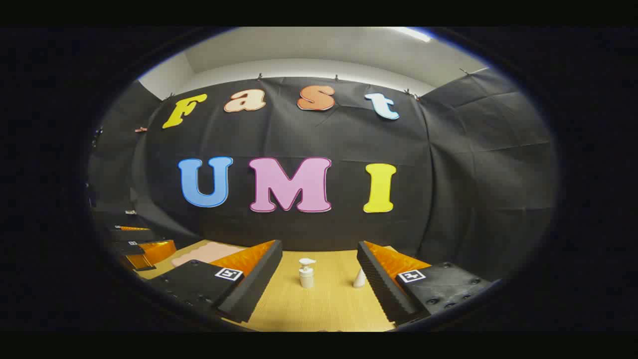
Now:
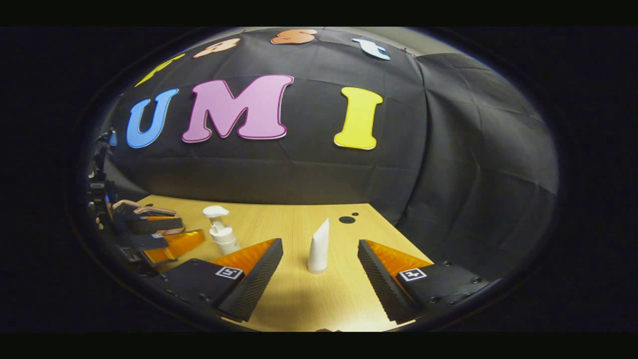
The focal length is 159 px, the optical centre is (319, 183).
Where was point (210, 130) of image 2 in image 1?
[274, 204]
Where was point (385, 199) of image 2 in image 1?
[403, 243]
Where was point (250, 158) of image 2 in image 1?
[306, 223]
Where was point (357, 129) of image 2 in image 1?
[379, 199]
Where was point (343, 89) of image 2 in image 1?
[367, 167]
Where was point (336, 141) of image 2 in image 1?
[365, 210]
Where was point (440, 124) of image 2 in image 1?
[442, 177]
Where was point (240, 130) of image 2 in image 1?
[298, 206]
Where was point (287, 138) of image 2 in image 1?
[331, 210]
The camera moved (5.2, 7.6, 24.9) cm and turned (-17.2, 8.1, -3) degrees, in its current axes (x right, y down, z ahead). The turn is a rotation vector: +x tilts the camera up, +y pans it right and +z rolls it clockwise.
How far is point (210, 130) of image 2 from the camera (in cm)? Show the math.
Match in image 1: (274, 204)
Lens distortion: too large to triangulate
Estimated depth ≈ 40.4 cm
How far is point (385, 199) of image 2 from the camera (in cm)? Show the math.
Match in image 1: (403, 243)
Lens distortion: too large to triangulate
Estimated depth ≈ 67.5 cm
